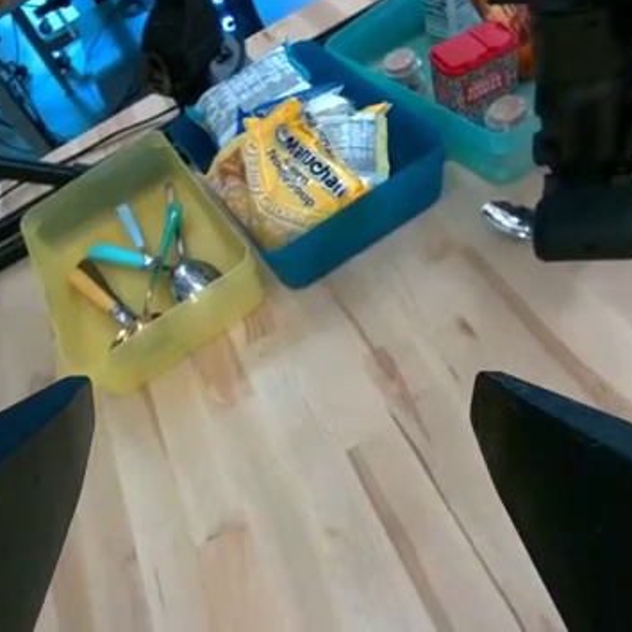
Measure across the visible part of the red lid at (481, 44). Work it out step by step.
Actual size ≈ 6.8 cm
Opposite edges: (435, 66), (511, 31)
Apparent size = sqrt((511 - 435)^2 + (66 - 31)^2) = 84 px
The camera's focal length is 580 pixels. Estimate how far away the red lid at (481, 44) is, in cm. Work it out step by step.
Distance from the camera = focal length * actual size / apparent size = 580 * 6.8 / 84 = 47.0 cm
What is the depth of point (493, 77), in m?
0.51
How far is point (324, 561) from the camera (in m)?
0.39
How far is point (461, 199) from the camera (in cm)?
52.0
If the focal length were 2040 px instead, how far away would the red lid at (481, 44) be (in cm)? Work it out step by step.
Distance from the camera = focal length * actual size / apparent size = 2040 * 6.8 / 84 = 165.1 cm
